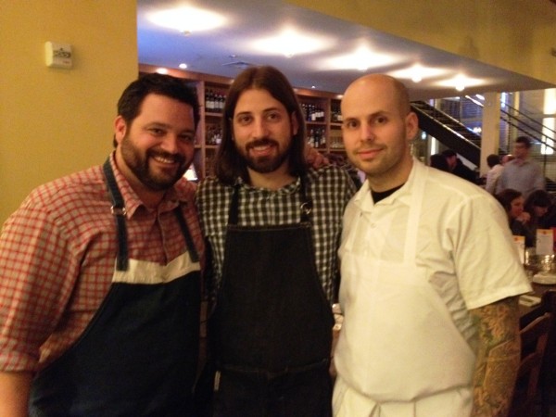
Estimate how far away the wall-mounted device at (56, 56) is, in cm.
261.1
